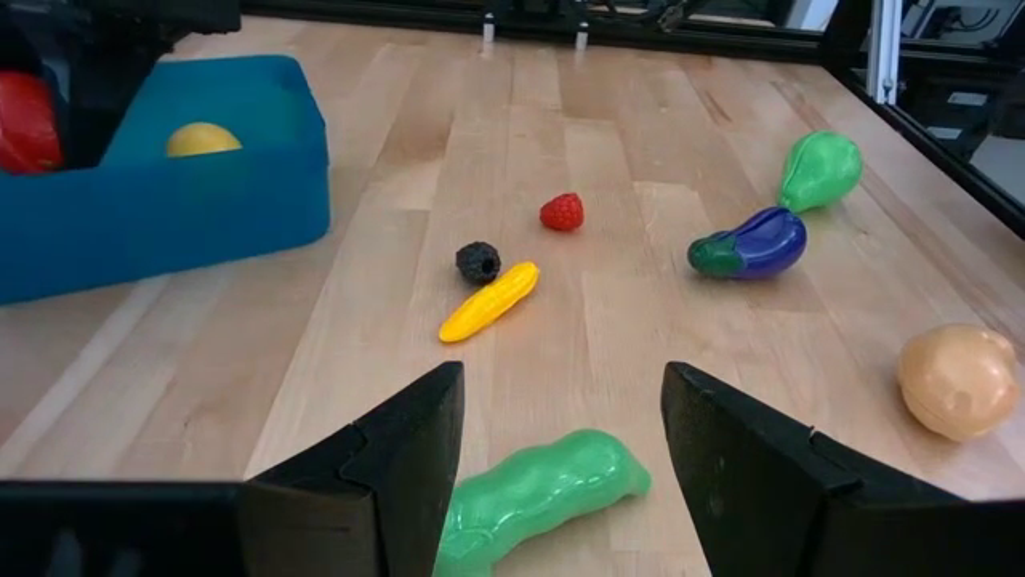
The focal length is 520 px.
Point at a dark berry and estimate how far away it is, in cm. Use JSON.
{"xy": [478, 263], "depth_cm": 27.2}
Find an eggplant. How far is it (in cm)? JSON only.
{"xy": [753, 250], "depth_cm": 28.7}
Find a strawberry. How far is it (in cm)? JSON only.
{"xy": [564, 209], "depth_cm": 31.8}
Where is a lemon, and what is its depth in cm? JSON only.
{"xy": [200, 137], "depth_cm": 29.7}
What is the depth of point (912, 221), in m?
0.369
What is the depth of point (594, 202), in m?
0.354
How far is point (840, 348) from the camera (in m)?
0.271
